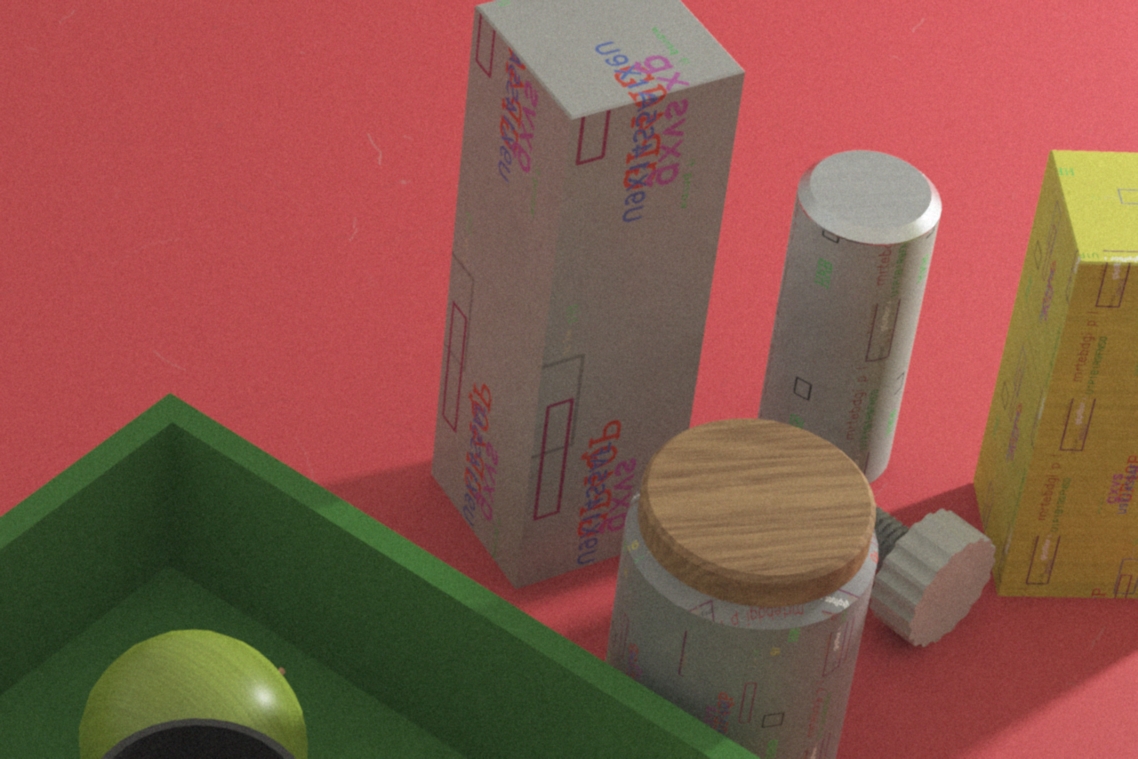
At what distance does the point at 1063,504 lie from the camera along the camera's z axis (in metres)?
1.33

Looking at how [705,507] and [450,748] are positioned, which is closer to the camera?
[705,507]

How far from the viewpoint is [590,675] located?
1210mm

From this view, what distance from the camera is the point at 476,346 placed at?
131.1 centimetres

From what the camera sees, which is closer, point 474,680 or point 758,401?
point 474,680

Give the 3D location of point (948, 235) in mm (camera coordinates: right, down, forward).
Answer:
(159, -60, 1519)

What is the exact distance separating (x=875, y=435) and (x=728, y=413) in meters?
0.07

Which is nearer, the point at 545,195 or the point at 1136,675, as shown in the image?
the point at 545,195

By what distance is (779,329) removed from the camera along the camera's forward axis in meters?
1.36

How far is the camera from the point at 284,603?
1.29 m

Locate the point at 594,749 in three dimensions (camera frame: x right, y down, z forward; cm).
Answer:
(0.9, 12.5, 122.4)

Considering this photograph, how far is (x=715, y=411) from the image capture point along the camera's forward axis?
142.4 centimetres

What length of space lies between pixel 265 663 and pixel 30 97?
40.8 centimetres

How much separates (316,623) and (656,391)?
0.15 meters

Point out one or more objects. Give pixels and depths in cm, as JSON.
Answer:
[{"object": "can", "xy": [851, 302], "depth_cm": 132.4}, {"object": "jar", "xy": [748, 583], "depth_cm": 117.5}]

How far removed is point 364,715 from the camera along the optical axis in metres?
1.28

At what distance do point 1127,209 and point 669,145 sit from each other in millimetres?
171

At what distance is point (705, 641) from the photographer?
3.912 ft
